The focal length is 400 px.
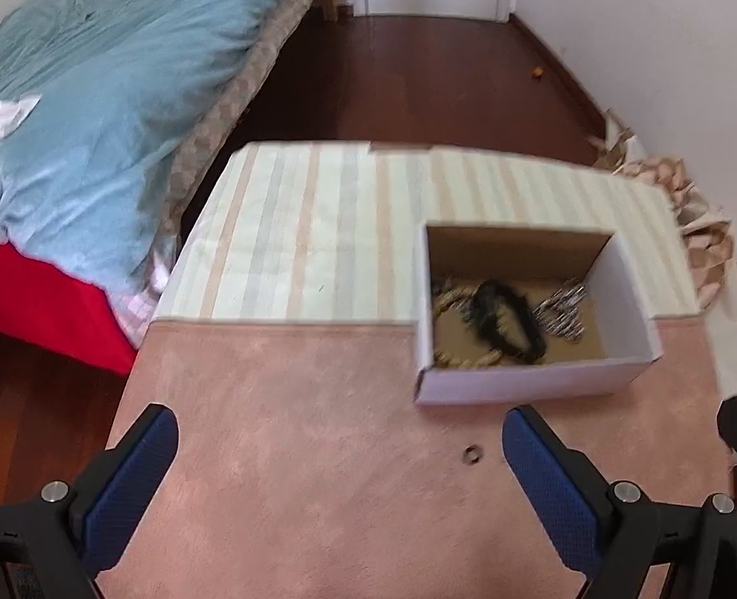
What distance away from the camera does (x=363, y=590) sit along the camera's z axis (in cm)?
22.0

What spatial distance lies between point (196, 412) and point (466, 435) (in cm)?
21.2

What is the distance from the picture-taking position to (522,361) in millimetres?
304

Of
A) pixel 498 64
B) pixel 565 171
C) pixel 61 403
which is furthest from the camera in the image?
pixel 498 64

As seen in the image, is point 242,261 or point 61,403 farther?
point 61,403

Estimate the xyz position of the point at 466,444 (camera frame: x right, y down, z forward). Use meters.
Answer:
(0.074, 0.107, 0.277)

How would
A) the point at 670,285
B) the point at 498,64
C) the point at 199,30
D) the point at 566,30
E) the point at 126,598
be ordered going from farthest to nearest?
the point at 498,64
the point at 566,30
the point at 199,30
the point at 670,285
the point at 126,598

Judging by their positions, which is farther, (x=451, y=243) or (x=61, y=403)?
(x=61, y=403)

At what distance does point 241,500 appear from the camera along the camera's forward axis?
0.25 metres

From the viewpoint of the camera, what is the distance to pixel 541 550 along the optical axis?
22.8 centimetres

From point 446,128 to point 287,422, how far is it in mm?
1210

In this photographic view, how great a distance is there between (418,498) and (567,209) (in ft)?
1.12

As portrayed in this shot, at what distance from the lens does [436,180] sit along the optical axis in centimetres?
42.9

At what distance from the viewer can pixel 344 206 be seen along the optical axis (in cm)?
40.9

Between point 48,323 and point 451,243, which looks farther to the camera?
point 48,323

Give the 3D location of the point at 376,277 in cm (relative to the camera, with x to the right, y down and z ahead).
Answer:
(0.7, -2.0, 36.0)

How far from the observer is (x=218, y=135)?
55.6 cm

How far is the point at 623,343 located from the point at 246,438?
31.1 centimetres

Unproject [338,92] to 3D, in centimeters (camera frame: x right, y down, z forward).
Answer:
(-10.5, -79.6, 138.4)

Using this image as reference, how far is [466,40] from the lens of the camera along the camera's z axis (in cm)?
171.1

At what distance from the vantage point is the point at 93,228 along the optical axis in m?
0.33

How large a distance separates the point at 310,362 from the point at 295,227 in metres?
0.15

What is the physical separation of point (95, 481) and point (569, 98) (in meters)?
1.86
